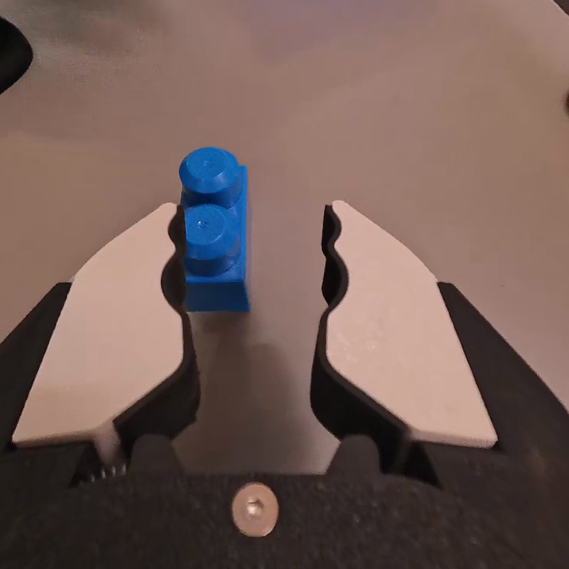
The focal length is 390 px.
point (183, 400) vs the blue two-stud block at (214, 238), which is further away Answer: the blue two-stud block at (214, 238)
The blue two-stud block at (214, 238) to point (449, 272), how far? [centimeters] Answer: 12.8 cm
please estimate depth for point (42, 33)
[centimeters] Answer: 28.5 cm
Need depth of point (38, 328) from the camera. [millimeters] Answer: 78 mm
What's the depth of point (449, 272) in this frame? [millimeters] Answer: 213 mm
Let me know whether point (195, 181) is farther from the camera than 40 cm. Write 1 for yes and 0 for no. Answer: 0
